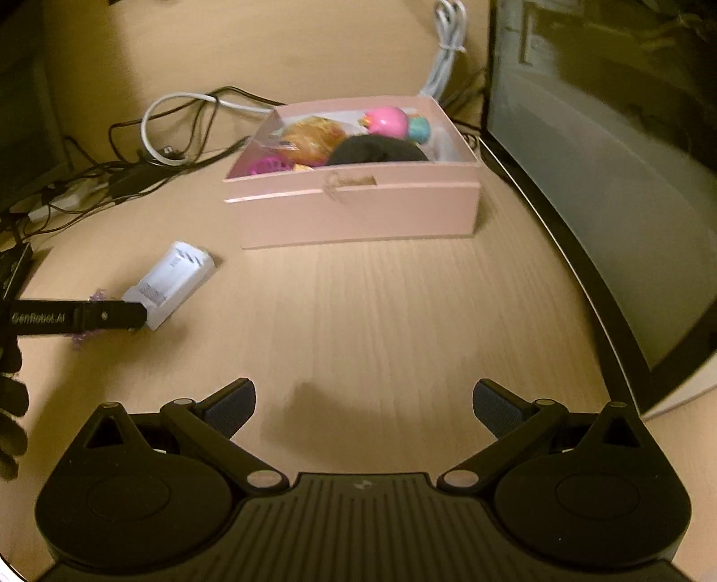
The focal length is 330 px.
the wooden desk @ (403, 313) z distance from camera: 22.5 cm
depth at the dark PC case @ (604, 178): 16.5 cm
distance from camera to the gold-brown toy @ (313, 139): 28.1 cm
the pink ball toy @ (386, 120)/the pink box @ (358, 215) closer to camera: the pink box
